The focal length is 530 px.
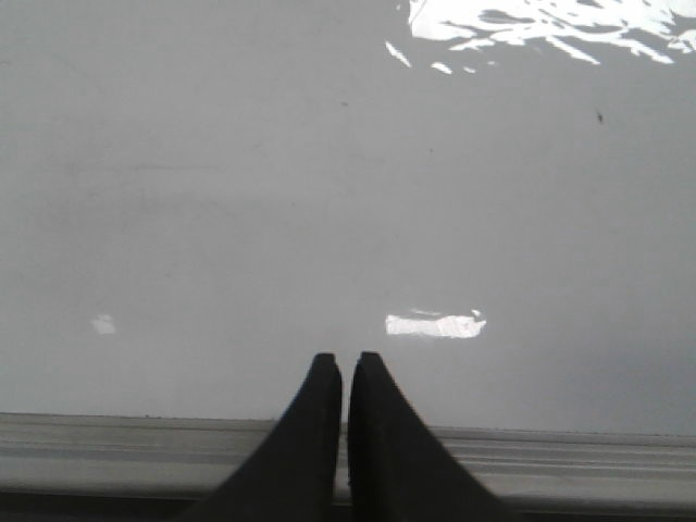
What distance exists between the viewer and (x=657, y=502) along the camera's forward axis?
14.9cm

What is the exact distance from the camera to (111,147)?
7.00 inches

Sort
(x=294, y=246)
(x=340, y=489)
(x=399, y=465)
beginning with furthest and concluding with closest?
1. (x=294, y=246)
2. (x=340, y=489)
3. (x=399, y=465)

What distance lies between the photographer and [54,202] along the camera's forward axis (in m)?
0.175

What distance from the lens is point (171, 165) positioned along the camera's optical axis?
0.582ft

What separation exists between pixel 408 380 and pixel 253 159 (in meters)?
0.087

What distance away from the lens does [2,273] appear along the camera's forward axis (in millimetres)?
172

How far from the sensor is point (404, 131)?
180 mm

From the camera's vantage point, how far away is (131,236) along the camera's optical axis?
0.174 metres

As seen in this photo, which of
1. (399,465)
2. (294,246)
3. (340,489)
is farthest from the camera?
(294,246)

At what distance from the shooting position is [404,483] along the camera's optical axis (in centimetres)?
6.9

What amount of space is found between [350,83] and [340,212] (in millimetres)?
45

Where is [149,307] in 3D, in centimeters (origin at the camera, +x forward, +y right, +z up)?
(17.1, -6.3, -2.1)

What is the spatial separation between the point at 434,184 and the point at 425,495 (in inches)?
4.87

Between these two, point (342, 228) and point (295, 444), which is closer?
point (295, 444)

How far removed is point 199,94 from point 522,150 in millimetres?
110

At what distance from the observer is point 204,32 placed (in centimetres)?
18.3

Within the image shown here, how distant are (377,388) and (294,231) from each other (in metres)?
0.088

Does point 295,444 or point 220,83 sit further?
point 220,83

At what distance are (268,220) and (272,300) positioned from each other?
0.026m

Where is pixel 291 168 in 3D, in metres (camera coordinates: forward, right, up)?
(0.178, -0.019, 0.024)

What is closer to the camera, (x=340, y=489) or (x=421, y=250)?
(x=340, y=489)

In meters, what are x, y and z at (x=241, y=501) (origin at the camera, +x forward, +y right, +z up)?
(0.064, -0.013, -0.031)
